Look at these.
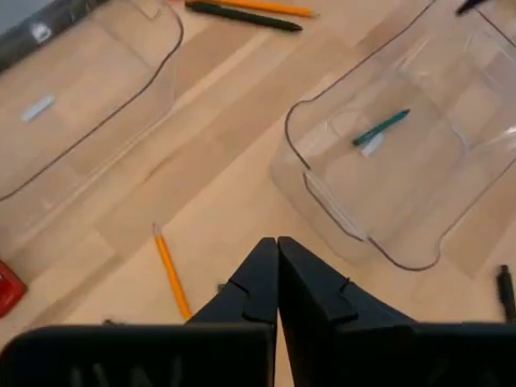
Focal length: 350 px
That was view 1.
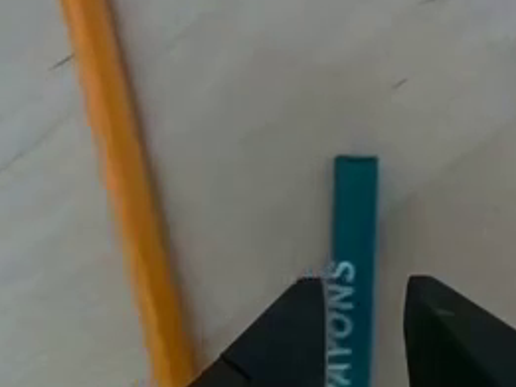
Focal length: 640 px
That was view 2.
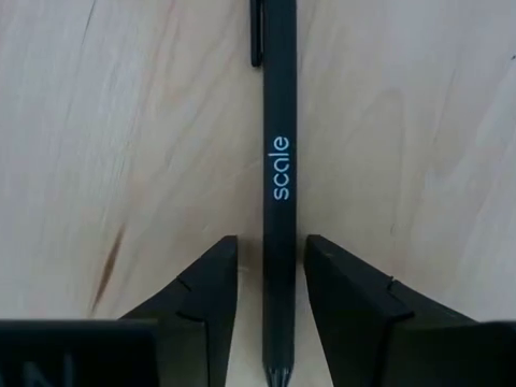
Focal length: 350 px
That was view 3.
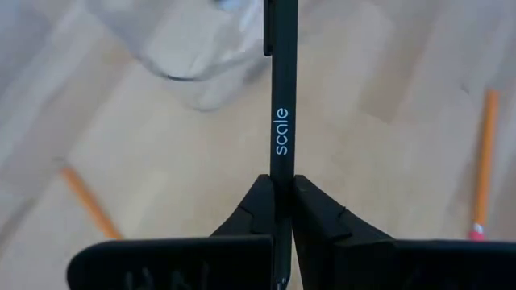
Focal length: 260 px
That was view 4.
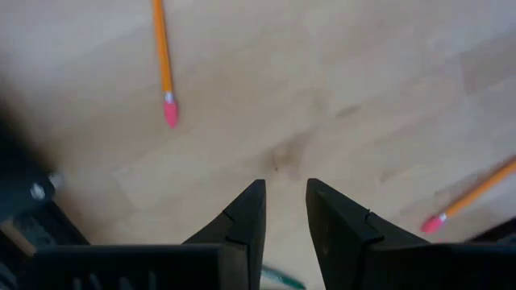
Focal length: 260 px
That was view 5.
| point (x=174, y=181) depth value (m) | 0.250 |
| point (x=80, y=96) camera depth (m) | 0.215 |
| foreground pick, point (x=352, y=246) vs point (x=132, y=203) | point (x=352, y=246) |
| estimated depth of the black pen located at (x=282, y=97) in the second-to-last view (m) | 0.094 |
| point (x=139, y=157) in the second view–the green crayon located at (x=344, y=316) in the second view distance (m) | 0.047 |
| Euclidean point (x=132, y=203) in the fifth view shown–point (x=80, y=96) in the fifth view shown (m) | 0.106 |
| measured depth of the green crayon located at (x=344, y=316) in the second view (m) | 0.115 |
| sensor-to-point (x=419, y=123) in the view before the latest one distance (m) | 0.296 |
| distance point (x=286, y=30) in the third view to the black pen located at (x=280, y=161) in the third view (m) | 0.036 |
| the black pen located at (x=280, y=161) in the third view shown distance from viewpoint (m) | 0.097 |
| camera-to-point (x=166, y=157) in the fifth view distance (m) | 0.242 |
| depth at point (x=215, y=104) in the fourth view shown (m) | 0.281 |
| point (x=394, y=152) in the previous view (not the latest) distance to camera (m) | 0.288 |
